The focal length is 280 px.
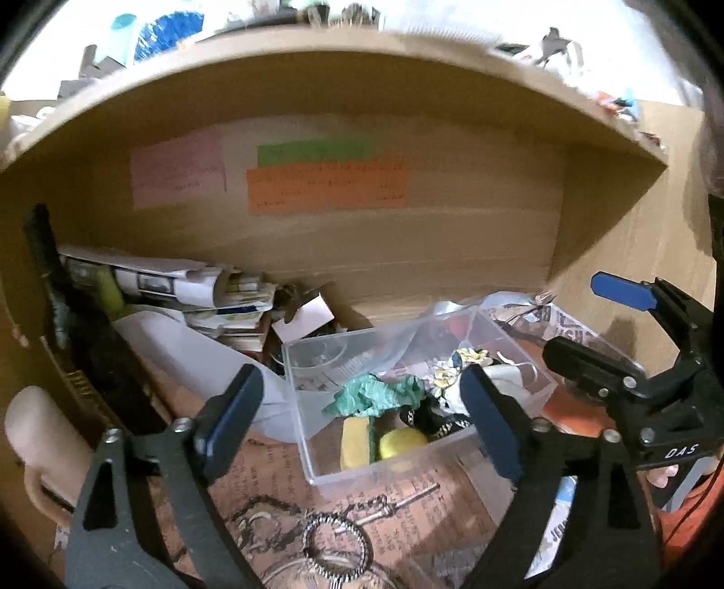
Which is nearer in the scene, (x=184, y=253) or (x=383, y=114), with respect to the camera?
(x=383, y=114)

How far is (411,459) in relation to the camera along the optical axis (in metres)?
0.183

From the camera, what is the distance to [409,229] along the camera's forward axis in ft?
1.250

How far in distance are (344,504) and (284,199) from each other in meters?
0.347

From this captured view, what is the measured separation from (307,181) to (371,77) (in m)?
0.190

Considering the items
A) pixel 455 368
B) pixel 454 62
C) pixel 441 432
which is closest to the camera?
pixel 454 62

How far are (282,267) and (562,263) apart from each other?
493 mm

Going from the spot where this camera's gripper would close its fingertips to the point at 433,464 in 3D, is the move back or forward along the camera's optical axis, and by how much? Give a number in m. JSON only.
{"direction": "forward", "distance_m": 0.091}

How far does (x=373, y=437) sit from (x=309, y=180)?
0.984 feet

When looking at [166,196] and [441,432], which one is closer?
[441,432]

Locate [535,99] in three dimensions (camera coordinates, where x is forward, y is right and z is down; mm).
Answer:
(138, 130, -144)

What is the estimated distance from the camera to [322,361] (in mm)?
328

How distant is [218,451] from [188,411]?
21.7 centimetres

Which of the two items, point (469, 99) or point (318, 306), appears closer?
point (469, 99)

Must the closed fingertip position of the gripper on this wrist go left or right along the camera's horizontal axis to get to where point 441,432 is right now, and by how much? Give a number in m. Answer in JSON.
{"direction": "right", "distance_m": 0.075}

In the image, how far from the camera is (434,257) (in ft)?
1.341

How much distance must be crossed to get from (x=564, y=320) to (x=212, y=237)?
0.610 m

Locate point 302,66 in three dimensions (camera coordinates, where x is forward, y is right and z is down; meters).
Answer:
(0.120, -0.034, -0.132)

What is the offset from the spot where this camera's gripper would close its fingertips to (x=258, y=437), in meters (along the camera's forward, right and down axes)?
(0.100, -0.100, 0.107)

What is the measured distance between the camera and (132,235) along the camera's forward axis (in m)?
0.292

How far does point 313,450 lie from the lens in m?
0.251

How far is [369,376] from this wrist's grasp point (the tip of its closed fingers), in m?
0.148

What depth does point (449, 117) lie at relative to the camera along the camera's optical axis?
30.2 centimetres

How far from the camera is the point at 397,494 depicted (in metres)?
0.205

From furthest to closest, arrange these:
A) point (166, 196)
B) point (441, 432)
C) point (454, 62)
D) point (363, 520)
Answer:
point (166, 196) → point (441, 432) → point (363, 520) → point (454, 62)

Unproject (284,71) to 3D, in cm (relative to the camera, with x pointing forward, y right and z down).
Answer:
(12.5, -4.7, -13.5)

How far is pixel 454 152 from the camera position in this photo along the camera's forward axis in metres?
0.336
